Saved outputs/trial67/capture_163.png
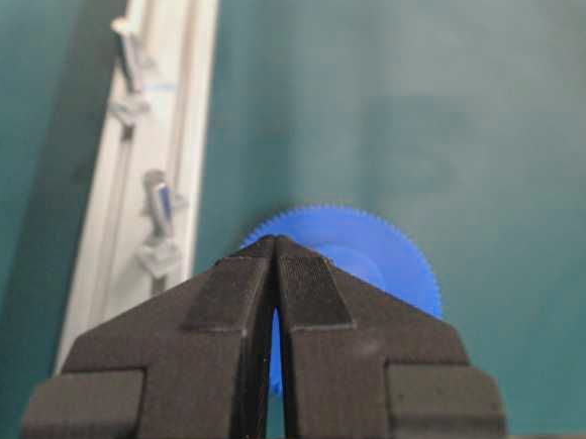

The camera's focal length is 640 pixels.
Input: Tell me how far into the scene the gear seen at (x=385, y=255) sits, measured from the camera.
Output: 39.3 cm
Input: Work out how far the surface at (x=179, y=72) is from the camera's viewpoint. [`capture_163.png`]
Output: 42.9 cm
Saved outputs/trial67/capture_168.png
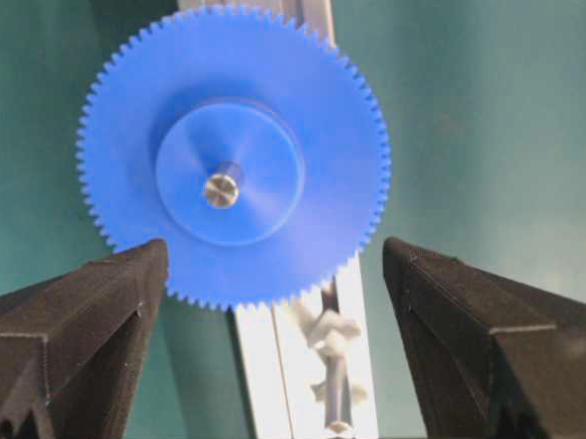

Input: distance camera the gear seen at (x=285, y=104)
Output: 23.3 cm
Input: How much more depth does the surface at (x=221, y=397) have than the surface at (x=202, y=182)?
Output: 10.1 cm
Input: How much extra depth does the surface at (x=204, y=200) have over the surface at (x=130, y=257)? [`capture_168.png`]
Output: 9.5 cm
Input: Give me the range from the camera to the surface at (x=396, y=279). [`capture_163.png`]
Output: 38.4 cm
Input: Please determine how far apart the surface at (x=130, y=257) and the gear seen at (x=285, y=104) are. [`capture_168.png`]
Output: 10.9 cm
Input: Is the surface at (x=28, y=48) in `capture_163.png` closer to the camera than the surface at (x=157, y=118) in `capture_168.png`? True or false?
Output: false
